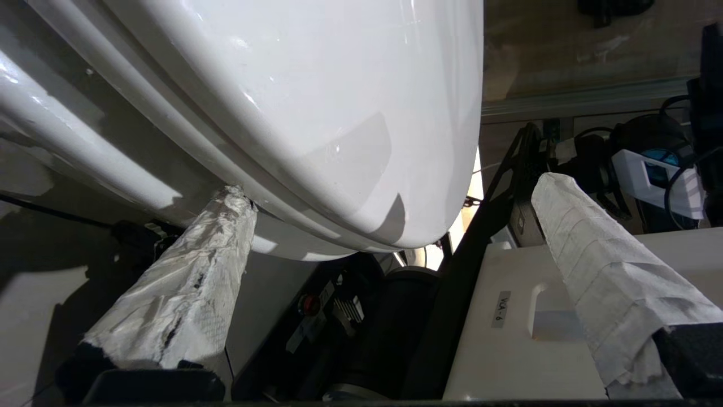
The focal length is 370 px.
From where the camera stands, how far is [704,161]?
45.1cm

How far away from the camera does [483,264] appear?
1.227ft

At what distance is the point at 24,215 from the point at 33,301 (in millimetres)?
99

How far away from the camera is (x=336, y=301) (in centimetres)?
55.8

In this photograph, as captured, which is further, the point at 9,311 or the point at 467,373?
the point at 9,311

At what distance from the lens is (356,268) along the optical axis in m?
0.610

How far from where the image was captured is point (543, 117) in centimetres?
110.2

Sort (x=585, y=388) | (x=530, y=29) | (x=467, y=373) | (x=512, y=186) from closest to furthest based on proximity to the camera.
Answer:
(x=585, y=388) → (x=467, y=373) → (x=512, y=186) → (x=530, y=29)

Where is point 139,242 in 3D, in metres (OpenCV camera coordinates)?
(-0.231, 0.034, 0.378)

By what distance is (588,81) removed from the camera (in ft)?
3.461

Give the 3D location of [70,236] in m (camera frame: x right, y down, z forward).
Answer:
(-0.358, 0.032, 0.446)

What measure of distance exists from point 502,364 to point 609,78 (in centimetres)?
108.5

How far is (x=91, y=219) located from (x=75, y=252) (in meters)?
0.045

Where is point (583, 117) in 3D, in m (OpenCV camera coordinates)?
(0.643, -0.270, 1.059)

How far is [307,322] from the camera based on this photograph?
18.37 inches

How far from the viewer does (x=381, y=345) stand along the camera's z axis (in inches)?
14.96

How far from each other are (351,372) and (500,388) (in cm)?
15.9

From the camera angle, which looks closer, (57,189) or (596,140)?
(57,189)

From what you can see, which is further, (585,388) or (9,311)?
(9,311)

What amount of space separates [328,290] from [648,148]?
1.530 ft

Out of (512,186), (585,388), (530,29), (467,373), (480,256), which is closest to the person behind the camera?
(585,388)

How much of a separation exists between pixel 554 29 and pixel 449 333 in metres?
1.530

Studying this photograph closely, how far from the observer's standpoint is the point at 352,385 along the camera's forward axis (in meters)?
0.362
